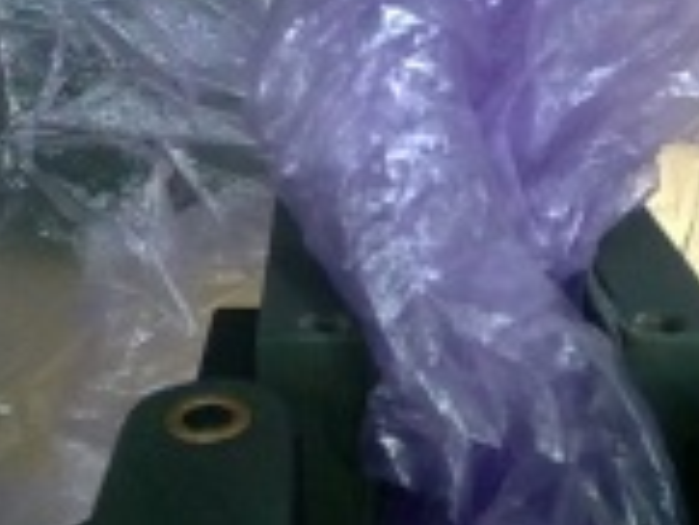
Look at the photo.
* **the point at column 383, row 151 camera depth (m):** 0.09
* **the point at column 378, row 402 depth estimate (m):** 0.08
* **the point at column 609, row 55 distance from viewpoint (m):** 0.10
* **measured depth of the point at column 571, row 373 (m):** 0.08
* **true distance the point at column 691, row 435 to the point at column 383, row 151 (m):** 0.03
